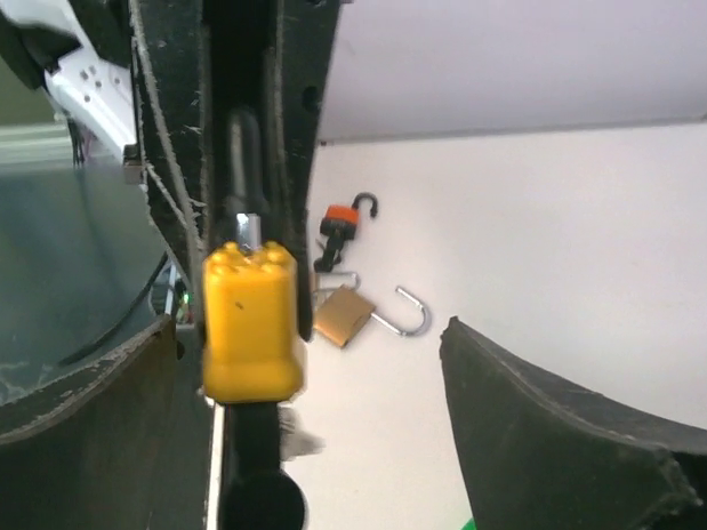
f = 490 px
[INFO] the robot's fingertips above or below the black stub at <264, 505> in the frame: Above.
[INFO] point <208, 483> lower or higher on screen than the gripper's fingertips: Lower.
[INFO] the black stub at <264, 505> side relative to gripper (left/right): Left.
